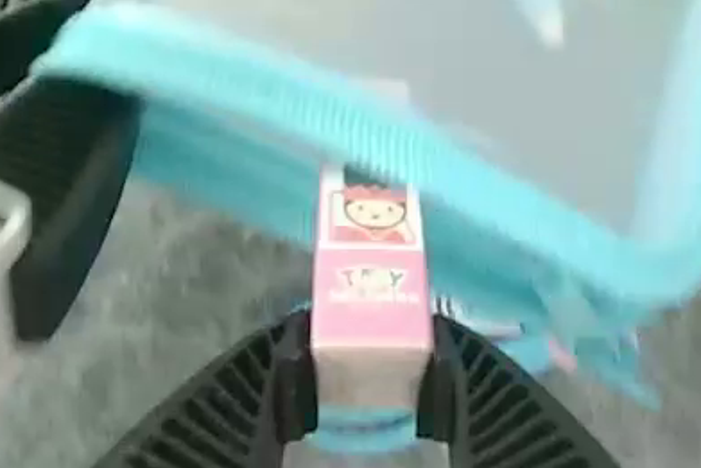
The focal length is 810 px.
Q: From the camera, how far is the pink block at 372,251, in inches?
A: 4.8in
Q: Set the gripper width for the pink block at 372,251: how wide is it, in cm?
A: 1.6cm
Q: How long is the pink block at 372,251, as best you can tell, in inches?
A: 1.4in
